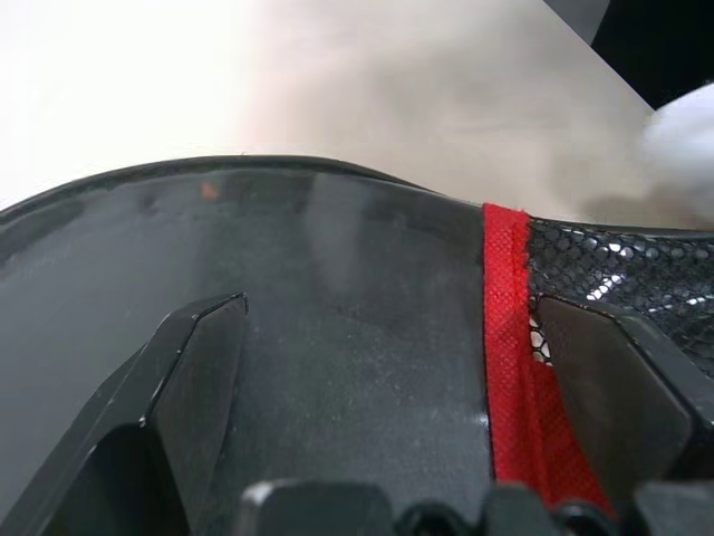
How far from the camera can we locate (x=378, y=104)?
0.735ft

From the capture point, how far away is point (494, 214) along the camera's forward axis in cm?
11.6

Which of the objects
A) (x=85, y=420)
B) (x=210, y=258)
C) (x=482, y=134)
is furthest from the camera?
(x=482, y=134)

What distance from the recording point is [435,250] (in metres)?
0.119

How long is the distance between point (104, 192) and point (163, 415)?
4.08 inches

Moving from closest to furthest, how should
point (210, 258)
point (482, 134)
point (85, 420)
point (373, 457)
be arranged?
1. point (85, 420)
2. point (373, 457)
3. point (210, 258)
4. point (482, 134)

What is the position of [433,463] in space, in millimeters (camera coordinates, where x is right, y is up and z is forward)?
(15, -39, 89)

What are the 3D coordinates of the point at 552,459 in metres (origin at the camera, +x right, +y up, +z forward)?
(0.039, -0.038, 0.088)

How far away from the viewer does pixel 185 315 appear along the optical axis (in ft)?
0.260

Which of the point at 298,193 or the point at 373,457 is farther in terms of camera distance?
the point at 298,193

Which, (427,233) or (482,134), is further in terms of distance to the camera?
(482,134)

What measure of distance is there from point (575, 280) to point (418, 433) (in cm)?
5.7

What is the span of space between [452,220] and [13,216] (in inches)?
5.29

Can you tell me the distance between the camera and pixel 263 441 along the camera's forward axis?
0.094 metres

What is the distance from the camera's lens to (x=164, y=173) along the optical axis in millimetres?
141

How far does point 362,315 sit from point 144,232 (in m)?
0.072

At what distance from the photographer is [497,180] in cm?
18.4

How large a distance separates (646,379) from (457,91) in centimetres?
19.6

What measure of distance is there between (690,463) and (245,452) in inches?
3.07

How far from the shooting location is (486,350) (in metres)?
0.099

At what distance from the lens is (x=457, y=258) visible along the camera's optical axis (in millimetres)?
116

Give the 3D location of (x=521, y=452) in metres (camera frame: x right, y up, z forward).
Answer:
(0.033, -0.037, 0.088)

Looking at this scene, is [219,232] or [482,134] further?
[482,134]
